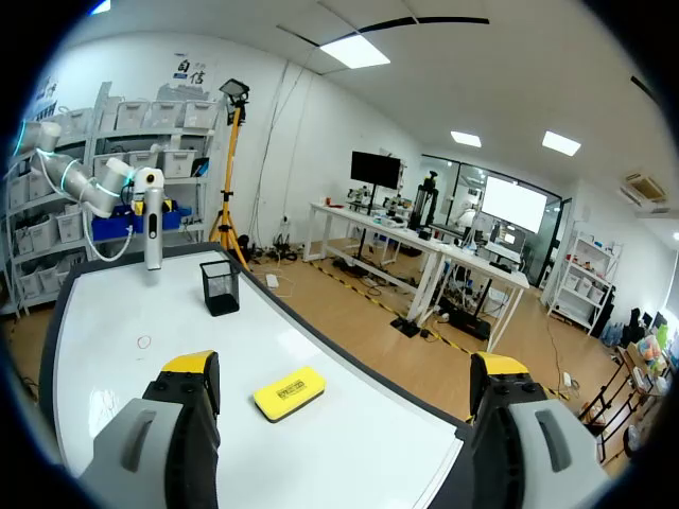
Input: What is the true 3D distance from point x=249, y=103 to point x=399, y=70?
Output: 1.96 metres.
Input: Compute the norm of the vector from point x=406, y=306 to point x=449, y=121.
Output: 3.54 metres.
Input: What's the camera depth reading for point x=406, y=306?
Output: 2.22 metres.
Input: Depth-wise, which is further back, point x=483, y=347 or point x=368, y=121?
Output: Point x=368, y=121.
